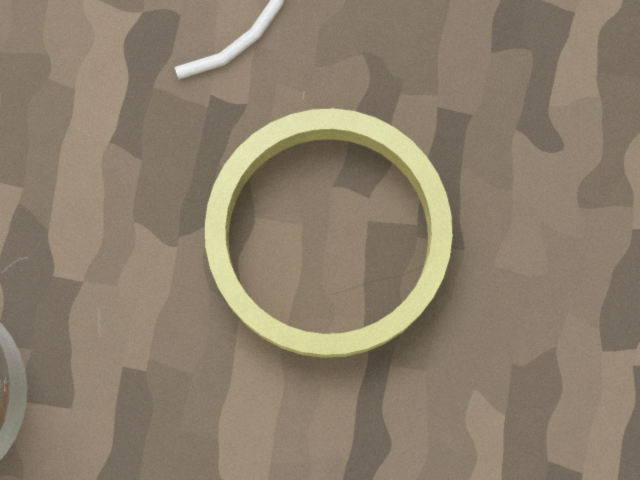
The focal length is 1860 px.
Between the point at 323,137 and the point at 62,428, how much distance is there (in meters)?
0.15

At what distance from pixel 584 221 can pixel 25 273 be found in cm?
21.3

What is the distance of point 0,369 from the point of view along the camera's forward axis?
2.121 feet

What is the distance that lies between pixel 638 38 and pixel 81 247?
0.23 metres

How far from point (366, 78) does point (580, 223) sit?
9.9cm

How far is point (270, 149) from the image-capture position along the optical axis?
2.276 feet

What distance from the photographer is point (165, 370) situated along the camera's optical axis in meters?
0.70

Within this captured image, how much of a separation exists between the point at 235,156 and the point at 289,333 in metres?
0.07

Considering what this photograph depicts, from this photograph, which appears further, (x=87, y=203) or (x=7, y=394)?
(x=87, y=203)

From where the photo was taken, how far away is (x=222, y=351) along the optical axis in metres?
0.70

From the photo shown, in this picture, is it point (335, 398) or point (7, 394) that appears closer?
point (7, 394)

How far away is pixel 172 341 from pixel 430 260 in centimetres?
10.3

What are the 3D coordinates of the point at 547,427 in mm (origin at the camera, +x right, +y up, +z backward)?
(86, -70, -700)

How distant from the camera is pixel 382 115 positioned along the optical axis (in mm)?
713

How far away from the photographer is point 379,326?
680 mm

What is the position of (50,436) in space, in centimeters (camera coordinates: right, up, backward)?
(-10.1, -7.4, -70.0)

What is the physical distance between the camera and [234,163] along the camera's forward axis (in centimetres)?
68.7

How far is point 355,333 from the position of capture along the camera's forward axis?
2.231ft

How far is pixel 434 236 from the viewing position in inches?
26.92

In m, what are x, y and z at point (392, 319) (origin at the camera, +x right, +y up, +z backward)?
(0.026, -0.029, -0.681)

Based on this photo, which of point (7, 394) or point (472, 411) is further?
point (472, 411)
